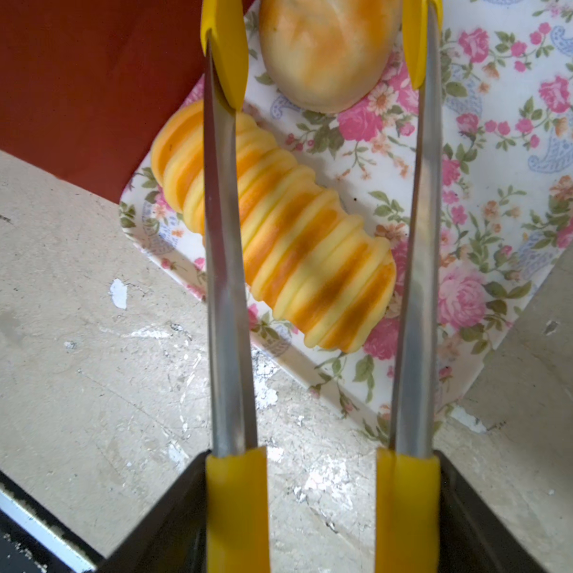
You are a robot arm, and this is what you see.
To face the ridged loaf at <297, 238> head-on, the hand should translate 1.0cm left and 4.0cm up.
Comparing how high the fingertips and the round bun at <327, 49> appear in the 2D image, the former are lower.
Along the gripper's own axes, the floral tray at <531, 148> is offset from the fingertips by 12.0cm right, 7.1cm up and 13.5cm forward.
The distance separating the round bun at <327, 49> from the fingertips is 16.2cm.
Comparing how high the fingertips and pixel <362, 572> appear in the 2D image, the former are higher.
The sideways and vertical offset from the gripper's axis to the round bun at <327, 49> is 0.3cm right and 11.3cm up.
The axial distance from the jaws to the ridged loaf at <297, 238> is 7.8cm.
